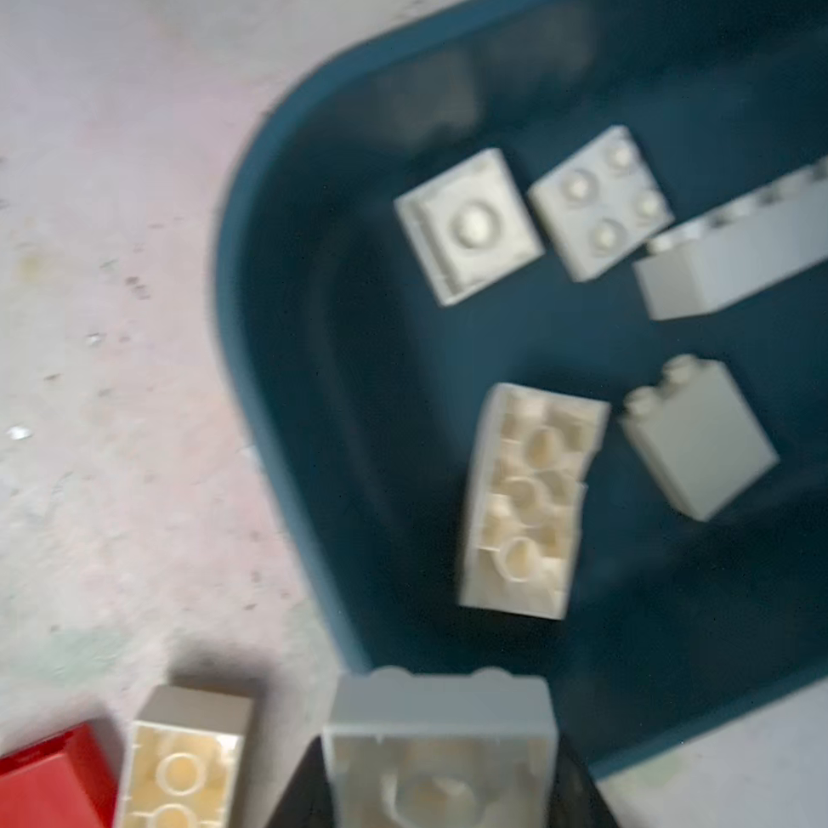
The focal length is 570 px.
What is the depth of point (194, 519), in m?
0.186
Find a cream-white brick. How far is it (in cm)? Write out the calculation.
Location: (442, 785)
Opposite edges: (332, 795), (550, 795)
Span in the image = 550 - 332 = 218 px
True span ~ 2.9 cm
Depth = focal length * true span / span in the image = 570 * 2.9 / 218 = 7.6 cm
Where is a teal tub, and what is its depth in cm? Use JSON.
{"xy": [263, 363], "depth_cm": 12.5}
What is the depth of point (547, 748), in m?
0.076
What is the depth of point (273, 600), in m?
0.193
